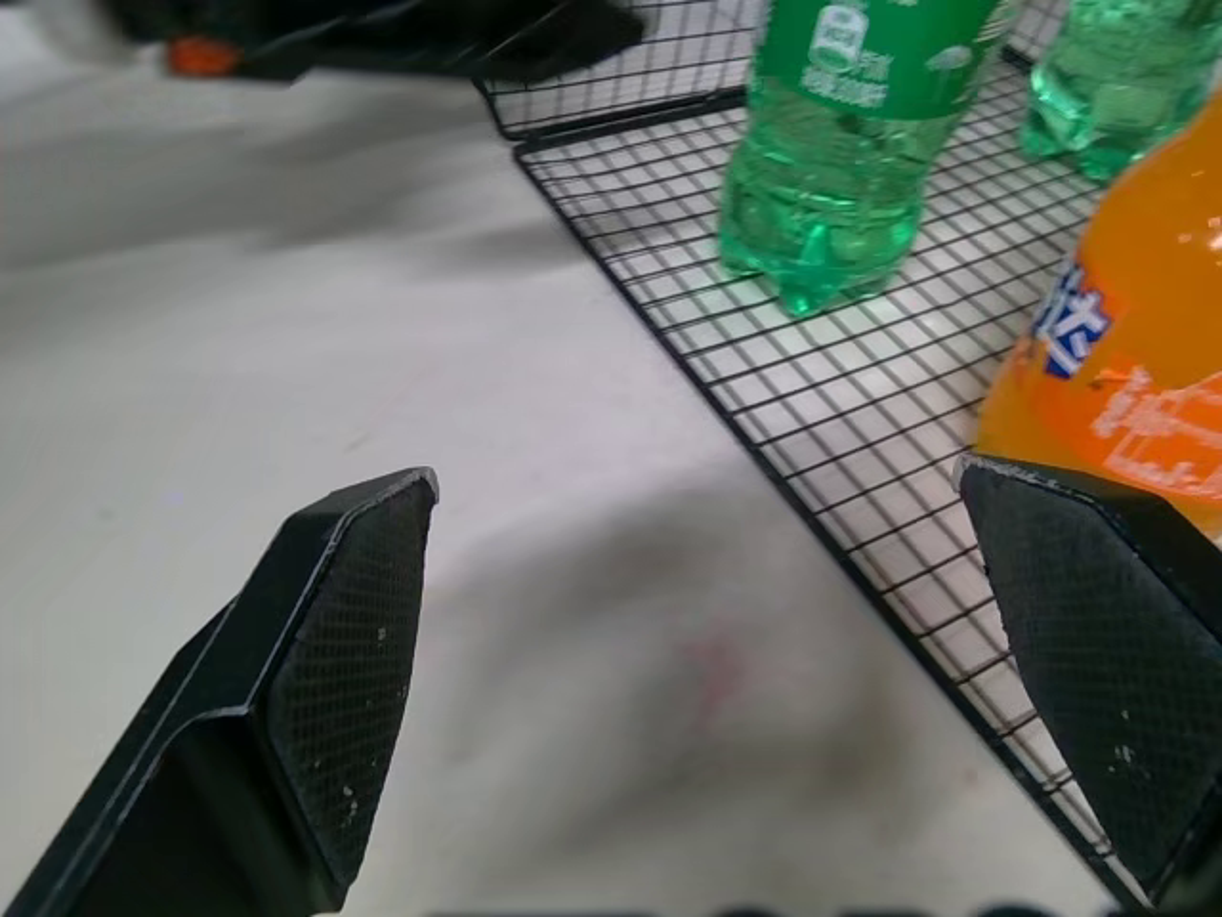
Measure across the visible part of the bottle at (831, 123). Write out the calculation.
True size ~ 5.4 cm
Endpoints: (750, 87), (929, 168)
Size in pixels = sqrt((929 - 750)**2 + (168 - 87)**2) = 196 px
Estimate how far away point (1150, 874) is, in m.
0.066
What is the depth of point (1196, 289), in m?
0.135
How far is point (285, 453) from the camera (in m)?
0.190
